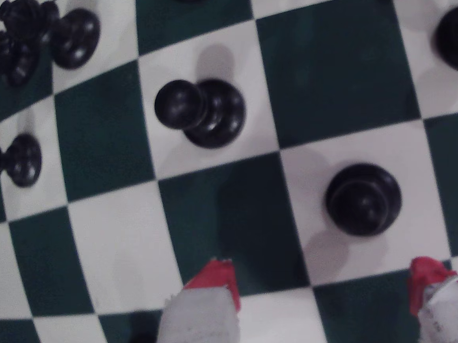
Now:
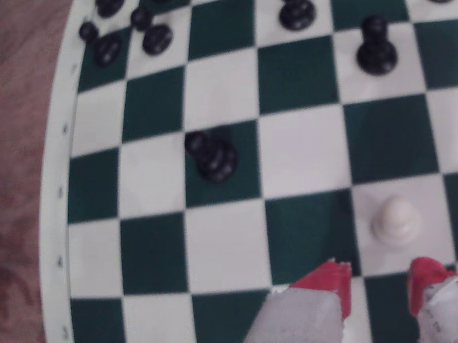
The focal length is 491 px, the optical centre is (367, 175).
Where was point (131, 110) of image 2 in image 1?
[25, 273]
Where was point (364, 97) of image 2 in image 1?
[349, 277]
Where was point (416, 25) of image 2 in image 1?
[431, 122]
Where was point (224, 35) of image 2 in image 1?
[105, 154]
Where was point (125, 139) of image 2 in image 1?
[33, 314]
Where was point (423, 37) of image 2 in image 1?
[446, 148]
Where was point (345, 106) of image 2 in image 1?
[318, 293]
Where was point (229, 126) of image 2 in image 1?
[151, 317]
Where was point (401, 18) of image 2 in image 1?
[402, 108]
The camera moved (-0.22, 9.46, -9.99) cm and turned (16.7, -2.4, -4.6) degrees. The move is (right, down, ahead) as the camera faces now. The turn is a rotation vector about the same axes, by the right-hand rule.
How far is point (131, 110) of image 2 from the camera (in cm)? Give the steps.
Match in image 1: (25, 273)
Lens distortion: too large to triangulate
Depth ≈ 21.9 cm
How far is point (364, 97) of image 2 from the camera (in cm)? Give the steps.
Match in image 1: (349, 277)
Lens distortion: small
With the camera's turn undone = (349, 277) rotated by (-16.7, 2.4, 4.6) degrees = (354, 439)
Parallax in y = 439 - 97 = 342 px
Pixels from centre = 439 - 175 = 264 px
Depth = (focal length × move down - pixels from centre × move ahead) / parallax = (491 × 9.46 - 264 × (-9.99)) / 342 = (4644.86 - (-2637.36)) / 342 = 7282.22 / 342 = 21.3 cm
